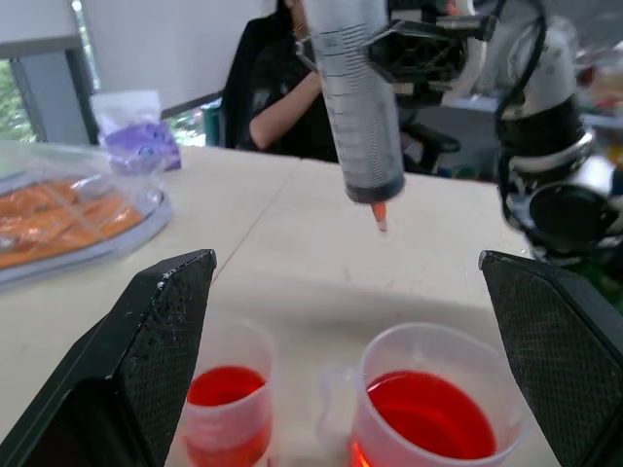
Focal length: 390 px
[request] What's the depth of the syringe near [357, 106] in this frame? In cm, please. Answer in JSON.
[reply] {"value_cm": 24.8}
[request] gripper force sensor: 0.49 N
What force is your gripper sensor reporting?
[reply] My gripper force sensor reads 0.49 N.
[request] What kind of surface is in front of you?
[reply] It is a pale, light-coloured tabletop.
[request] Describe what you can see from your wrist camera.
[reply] Two clear plastic cups of red liquid stand on a pale table between your dark gripper fingers, with a large syringe held above the table by another robot arm. An oval tray with something orange under clear plastic is on the left, near a white and purple soft packet. A person in dark clothing is in the background by the windows.
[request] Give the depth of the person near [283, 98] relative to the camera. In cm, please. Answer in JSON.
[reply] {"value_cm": 98.7}
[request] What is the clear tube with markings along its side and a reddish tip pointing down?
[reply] It is a large syringe.
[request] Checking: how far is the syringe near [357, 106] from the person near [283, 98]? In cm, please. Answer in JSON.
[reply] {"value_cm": 79.4}
